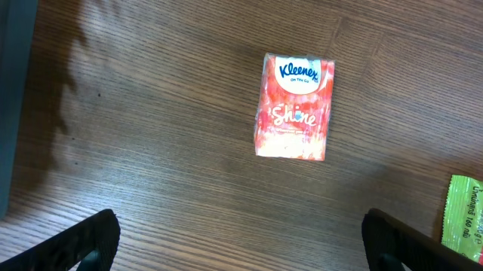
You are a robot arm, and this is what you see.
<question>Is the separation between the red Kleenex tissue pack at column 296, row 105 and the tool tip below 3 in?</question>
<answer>nope</answer>
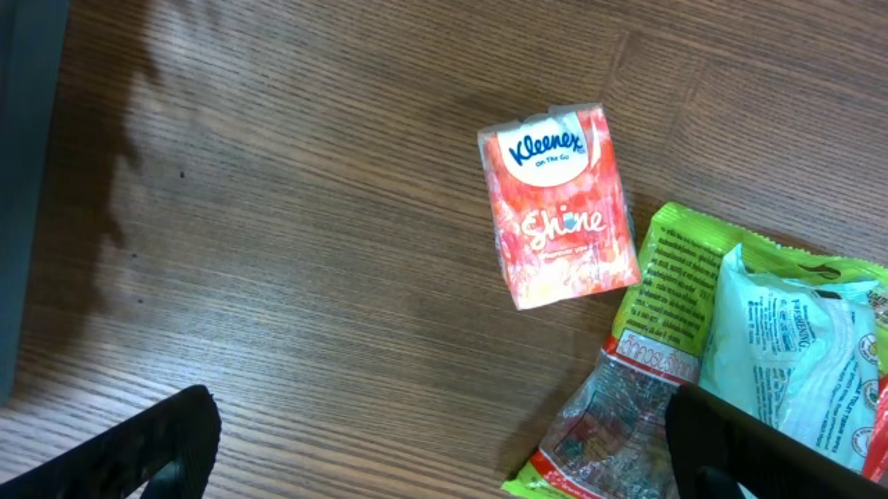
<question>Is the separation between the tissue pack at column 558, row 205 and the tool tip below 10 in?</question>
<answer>yep</answer>
